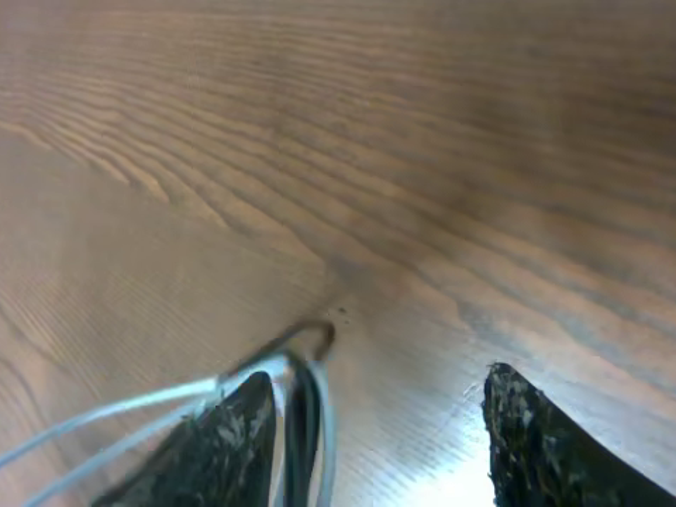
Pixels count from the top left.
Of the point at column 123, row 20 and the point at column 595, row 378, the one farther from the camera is the point at column 123, row 20.
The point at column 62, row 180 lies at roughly 462 mm from the camera.
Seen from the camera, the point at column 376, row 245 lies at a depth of 234 mm.
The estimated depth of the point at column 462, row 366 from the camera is 202 mm.
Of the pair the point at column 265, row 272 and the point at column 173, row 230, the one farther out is the point at column 173, row 230.
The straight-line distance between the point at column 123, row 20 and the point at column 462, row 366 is 414 mm.
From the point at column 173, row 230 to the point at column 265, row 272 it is 101 mm.
